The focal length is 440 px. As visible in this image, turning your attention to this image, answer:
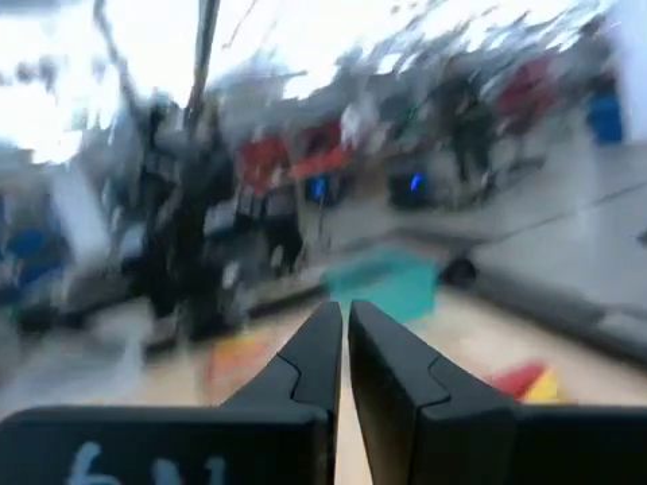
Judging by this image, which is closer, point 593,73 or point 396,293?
point 396,293

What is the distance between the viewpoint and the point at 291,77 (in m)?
4.447

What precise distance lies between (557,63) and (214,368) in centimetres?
521.0

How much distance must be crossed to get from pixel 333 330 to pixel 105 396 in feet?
2.036

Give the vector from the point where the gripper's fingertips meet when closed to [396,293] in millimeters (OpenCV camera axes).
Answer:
(96, 51, 508)

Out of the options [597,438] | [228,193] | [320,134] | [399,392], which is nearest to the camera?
[597,438]

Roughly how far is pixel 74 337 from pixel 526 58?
5124mm

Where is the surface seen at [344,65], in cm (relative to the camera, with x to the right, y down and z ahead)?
(20.6, -181.4, 450.3)

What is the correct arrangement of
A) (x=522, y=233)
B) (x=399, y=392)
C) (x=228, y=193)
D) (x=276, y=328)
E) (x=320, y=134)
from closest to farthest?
(x=399, y=392)
(x=228, y=193)
(x=276, y=328)
(x=522, y=233)
(x=320, y=134)

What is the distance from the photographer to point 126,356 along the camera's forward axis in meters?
0.600

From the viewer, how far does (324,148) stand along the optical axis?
4.611m

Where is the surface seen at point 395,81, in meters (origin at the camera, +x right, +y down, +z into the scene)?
(0.741, -1.675, 4.601)

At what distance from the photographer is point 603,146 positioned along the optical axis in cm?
487.4

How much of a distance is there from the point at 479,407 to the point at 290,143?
4.632 metres

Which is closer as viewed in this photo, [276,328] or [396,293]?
[396,293]

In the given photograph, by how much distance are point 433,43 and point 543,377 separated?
4801 millimetres

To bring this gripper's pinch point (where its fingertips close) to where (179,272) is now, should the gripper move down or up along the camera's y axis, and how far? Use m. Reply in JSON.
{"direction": "down", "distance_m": 0.031}

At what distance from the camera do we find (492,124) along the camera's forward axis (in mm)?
4744

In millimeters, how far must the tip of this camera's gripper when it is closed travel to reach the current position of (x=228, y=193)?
523

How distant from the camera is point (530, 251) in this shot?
3381 millimetres

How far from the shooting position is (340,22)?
14.490 ft

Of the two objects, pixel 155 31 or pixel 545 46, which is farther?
pixel 545 46

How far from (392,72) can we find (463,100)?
0.804 m

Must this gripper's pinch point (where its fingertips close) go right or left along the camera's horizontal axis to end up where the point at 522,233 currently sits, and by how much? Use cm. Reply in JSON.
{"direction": "right", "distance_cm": 169.2}

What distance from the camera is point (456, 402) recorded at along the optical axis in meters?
0.060

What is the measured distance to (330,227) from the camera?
4.724m

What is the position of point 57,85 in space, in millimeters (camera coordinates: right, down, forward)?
(-2235, -1317, 3546)
